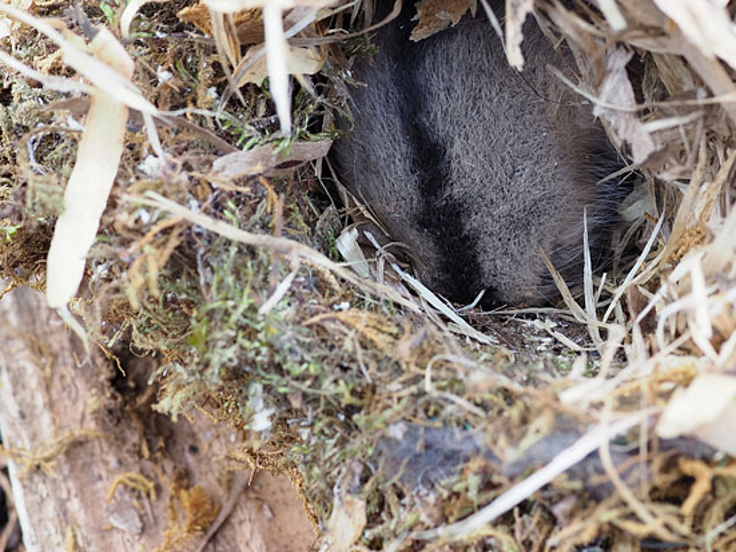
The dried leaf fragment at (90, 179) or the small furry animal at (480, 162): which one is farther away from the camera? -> Probably the small furry animal.
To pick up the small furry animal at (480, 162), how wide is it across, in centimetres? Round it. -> Probably around 3 centimetres.
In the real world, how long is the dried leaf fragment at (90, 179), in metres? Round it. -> Best guess, 0.03 metres.
